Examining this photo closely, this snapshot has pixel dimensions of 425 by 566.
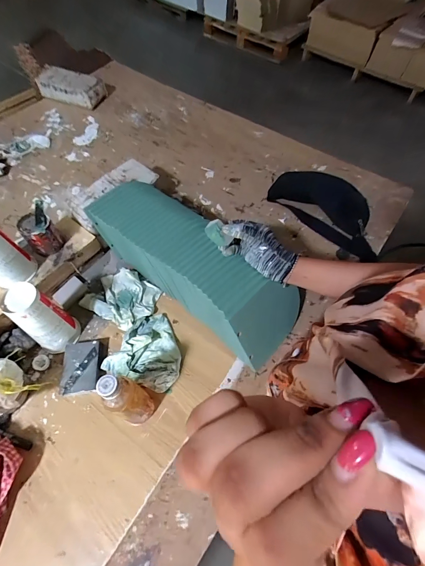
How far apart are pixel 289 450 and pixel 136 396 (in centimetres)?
40.9

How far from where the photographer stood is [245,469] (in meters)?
0.09

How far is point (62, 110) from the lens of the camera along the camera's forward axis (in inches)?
42.56

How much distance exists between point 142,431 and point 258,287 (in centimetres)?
33.6

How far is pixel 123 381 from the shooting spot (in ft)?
1.44

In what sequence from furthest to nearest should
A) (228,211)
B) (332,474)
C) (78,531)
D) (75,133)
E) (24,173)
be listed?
(75,133) > (24,173) > (228,211) > (78,531) > (332,474)

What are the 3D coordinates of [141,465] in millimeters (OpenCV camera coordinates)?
(-123, 315, 502)

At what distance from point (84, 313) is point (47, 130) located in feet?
2.53

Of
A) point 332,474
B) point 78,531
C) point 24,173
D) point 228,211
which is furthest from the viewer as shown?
point 24,173

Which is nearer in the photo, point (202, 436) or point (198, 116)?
point (202, 436)

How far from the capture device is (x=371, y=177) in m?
0.84

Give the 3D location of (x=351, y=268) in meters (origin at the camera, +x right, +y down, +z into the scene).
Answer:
(0.219, -0.023, 0.460)

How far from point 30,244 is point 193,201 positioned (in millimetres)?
432

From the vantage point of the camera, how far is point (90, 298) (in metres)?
0.68

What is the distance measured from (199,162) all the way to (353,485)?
96.1 cm

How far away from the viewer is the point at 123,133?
1.01m

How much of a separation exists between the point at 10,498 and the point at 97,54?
7.302 ft

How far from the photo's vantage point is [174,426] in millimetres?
532

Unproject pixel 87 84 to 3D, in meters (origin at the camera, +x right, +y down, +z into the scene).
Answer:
(-0.452, -0.716, 1.048)

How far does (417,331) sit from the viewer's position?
0.690 ft

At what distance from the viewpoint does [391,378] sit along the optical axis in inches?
7.58

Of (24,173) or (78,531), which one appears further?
(24,173)

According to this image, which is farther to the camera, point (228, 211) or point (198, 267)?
point (228, 211)
